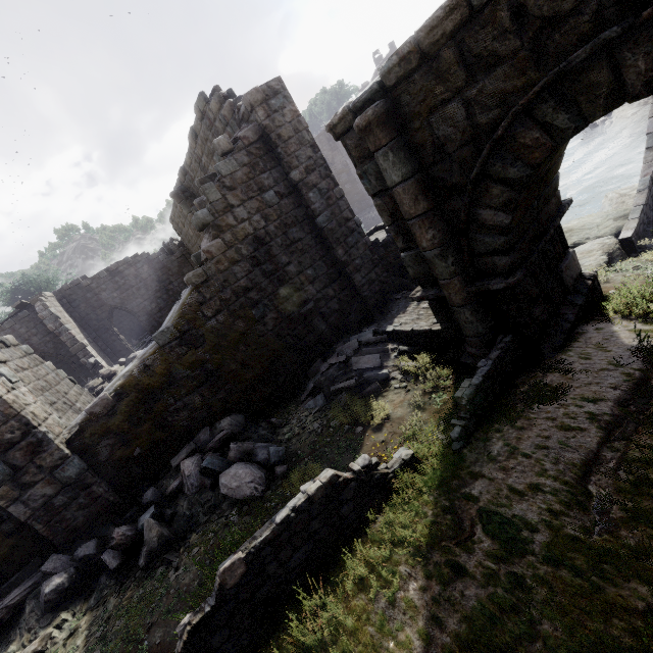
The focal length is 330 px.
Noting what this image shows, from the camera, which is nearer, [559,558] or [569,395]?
[559,558]

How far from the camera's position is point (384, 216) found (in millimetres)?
6461

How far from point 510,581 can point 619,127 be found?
29.8 meters

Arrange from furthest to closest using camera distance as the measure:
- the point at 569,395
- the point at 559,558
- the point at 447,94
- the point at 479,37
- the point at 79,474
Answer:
the point at 79,474 > the point at 569,395 > the point at 447,94 > the point at 479,37 > the point at 559,558

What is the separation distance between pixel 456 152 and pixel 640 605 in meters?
5.37

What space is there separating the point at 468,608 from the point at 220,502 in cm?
494

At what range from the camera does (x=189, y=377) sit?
27.7 feet

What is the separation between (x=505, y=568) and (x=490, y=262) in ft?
14.3

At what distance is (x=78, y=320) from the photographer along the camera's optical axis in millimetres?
22859

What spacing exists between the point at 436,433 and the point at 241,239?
6.92m

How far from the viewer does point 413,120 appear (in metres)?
4.95

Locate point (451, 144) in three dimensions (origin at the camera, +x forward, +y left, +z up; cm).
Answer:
(485, -186, 270)

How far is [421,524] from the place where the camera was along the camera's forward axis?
4.04 metres

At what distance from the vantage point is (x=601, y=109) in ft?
11.8

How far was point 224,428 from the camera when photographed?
820cm

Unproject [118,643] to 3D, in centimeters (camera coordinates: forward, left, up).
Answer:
(485, 308, -470)

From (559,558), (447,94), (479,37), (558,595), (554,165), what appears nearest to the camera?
(558,595)

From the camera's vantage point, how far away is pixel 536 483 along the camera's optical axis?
3.90m

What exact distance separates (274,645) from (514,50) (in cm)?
721

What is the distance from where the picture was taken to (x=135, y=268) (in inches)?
975

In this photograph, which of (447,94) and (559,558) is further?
(447,94)

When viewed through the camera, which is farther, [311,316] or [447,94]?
[311,316]

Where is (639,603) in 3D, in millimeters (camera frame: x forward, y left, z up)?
(2650, -2539, -2249)
